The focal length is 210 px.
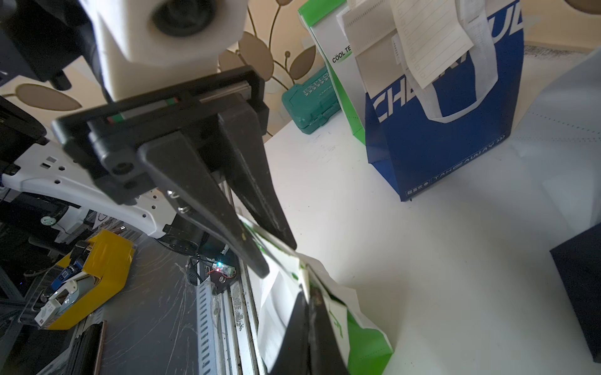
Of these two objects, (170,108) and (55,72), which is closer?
(170,108)

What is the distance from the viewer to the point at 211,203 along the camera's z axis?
11.9 centimetres

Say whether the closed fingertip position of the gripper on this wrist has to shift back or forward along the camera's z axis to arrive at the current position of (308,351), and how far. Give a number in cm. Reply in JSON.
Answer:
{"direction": "back", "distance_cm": 2.8}

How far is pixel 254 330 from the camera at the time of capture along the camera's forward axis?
0.367 m

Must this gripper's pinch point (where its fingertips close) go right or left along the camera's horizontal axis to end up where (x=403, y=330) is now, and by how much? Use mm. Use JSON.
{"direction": "right", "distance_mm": 127}

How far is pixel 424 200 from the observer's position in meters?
0.345

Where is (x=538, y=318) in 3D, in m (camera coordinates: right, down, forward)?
(0.250, 0.136, 0.225)

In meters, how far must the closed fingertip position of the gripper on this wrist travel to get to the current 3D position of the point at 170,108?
0.124

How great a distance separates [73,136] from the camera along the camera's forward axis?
0.339 ft

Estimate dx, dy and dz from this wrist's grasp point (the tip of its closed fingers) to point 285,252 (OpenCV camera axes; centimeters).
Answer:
(-1.2, -1.5, 2.0)

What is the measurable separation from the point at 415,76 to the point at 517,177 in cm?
21.3

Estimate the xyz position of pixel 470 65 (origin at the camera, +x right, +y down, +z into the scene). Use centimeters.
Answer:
(19.8, -13.2, 25.4)

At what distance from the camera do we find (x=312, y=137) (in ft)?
1.861

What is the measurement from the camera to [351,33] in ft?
0.696

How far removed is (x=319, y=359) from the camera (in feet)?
0.199

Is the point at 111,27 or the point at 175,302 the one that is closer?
the point at 111,27

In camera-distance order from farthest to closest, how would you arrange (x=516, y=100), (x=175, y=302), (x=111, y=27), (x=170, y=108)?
(x=175, y=302), (x=516, y=100), (x=170, y=108), (x=111, y=27)

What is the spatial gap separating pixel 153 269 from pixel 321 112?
24.61 inches

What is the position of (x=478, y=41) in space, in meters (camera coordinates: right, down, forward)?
(0.200, -0.153, 0.243)

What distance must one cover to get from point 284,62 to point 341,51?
0.345 metres

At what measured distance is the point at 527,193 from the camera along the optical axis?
0.285 meters

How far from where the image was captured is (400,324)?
0.277 m

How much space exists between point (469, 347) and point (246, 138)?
0.318 metres

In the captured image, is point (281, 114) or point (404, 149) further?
point (281, 114)

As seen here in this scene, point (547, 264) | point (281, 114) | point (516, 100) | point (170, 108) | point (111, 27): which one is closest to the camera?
point (111, 27)

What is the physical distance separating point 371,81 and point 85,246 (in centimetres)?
87.5

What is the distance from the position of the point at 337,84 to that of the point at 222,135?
12.48 inches
